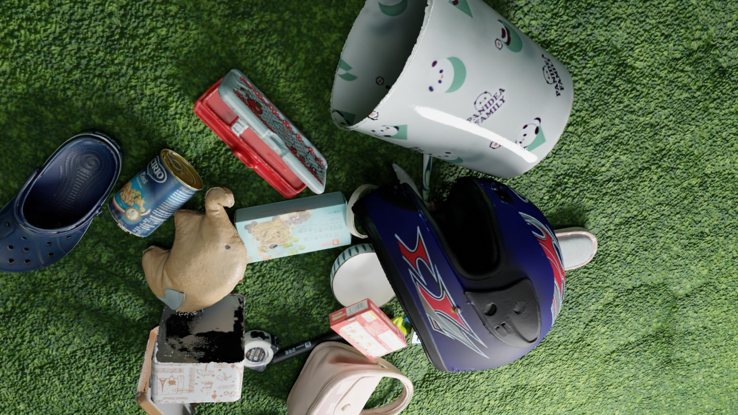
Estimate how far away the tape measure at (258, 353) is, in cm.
92.9
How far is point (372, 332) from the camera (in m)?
0.89
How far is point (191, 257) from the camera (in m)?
0.74
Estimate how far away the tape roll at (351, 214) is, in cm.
83.5
